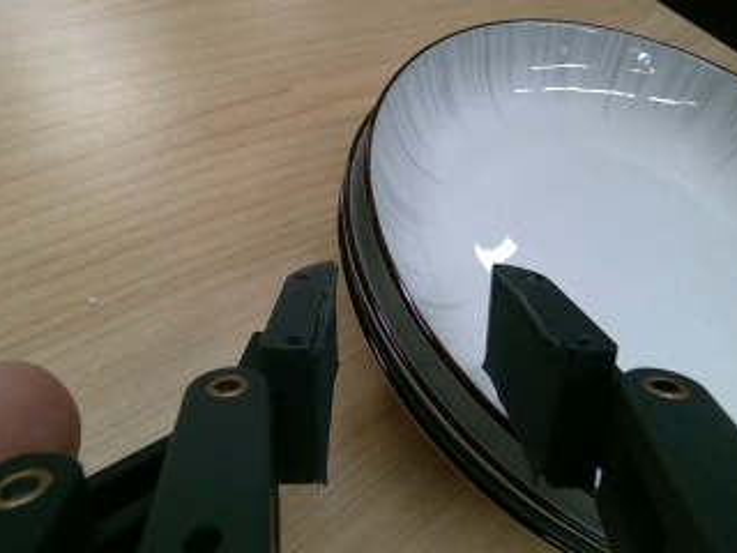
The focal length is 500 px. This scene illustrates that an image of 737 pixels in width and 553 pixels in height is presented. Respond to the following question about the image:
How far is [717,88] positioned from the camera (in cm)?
19.4

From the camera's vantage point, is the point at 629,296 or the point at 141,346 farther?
the point at 629,296

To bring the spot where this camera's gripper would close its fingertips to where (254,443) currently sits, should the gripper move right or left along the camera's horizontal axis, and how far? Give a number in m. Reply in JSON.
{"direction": "left", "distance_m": 0.023}

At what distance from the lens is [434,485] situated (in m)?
0.134

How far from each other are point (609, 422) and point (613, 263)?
5.07 inches

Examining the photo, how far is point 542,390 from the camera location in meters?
0.076

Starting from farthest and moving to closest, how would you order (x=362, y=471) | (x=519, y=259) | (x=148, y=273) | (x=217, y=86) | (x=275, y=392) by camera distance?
(x=217, y=86) → (x=519, y=259) → (x=148, y=273) → (x=362, y=471) → (x=275, y=392)

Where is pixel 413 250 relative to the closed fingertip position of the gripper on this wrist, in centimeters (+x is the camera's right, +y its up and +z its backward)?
(0.4, 1.6, -4.0)

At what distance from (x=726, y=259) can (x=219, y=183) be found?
0.192 meters

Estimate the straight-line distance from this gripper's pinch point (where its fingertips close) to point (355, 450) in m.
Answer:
0.047

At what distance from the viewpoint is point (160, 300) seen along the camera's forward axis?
0.148m

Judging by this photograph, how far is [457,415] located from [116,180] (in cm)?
14.2

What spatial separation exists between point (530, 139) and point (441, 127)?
1.75 inches

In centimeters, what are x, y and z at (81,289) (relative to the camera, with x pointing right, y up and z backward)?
(-8.3, -0.4, -14.5)

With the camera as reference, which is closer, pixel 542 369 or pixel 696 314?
pixel 542 369

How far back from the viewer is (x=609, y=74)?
200 millimetres

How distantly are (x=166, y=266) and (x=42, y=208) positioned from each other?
4.4 cm

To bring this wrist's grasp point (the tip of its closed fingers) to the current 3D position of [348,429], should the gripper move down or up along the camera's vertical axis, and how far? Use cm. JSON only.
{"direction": "down", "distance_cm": 3.5}

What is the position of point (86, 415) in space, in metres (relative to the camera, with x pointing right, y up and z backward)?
(-0.071, -0.035, -0.126)

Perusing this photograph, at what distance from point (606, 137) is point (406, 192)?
0.101m

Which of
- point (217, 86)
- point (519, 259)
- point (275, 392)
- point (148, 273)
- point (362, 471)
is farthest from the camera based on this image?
point (217, 86)

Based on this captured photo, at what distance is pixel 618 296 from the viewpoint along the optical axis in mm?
176

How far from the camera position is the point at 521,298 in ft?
0.276

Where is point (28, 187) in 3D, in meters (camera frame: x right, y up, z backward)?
(-0.110, 0.029, -0.161)

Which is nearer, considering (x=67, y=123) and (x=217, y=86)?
(x=67, y=123)

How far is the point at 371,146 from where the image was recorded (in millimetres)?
132

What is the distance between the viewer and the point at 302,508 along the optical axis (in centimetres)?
12.4
